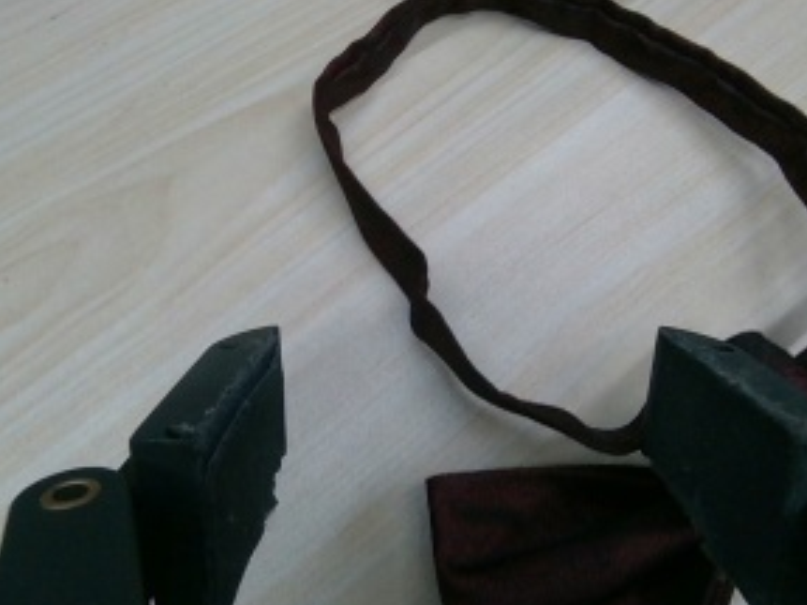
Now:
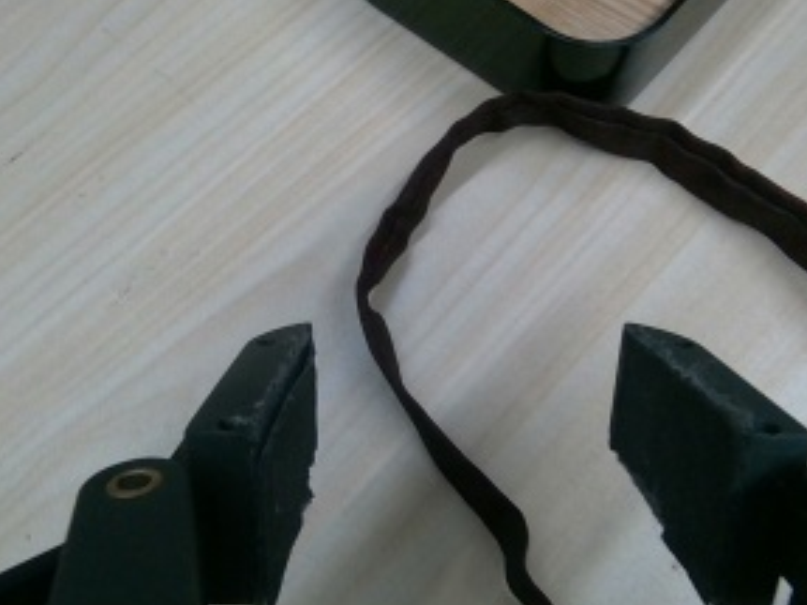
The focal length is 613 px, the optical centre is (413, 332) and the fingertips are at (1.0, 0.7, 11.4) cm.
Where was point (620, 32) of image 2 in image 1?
out of view
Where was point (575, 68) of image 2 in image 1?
out of view
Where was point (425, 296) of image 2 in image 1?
[382, 123]
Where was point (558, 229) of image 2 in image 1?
[503, 82]
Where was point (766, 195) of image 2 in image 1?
[677, 48]
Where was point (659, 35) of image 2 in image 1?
out of view
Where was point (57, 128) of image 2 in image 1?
out of view
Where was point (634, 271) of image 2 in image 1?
[565, 113]
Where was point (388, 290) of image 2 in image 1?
[348, 115]
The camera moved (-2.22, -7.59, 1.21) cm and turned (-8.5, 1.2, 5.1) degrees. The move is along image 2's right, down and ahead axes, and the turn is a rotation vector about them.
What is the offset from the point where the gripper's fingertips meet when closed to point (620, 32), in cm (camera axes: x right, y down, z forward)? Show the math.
In image 1: out of view, so can't triangulate
Depth by eye ≈ 16.4 cm
Right of the camera = (x - centre x) × depth / focal length = (620 - 413) × 16.4 / 613 = 5.5 cm
Down from the camera = (y - centre y) × depth / focal length = (32 - 332) × 16.4 / 613 = -8.0 cm
Offset = (right, down, depth) - fingertips = (5.5, -8.0, 16.4) - (1.0, 0.7, 11.4) = (4.5, -8.7, 5.0) cm
If I closed now, would that point be between the fingertips? no
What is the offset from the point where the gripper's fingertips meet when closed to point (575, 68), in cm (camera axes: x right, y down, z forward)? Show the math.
In image 1: out of view, so can't triangulate
Depth by eye ≈ 14.5 cm
Right of the camera = (x - centre x) × depth / focal length = (575 - 413) × 14.5 / 613 = 3.8 cm
Down from the camera = (y - centre y) × depth / focal length = (68 - 332) × 14.5 / 613 = -6.2 cm
Offset = (right, down, depth) - fingertips = (3.8, -6.2, 14.5) - (1.0, 0.7, 11.4) = (2.8, -6.9, 3.1) cm
If I closed now, would that point be between the fingertips? no
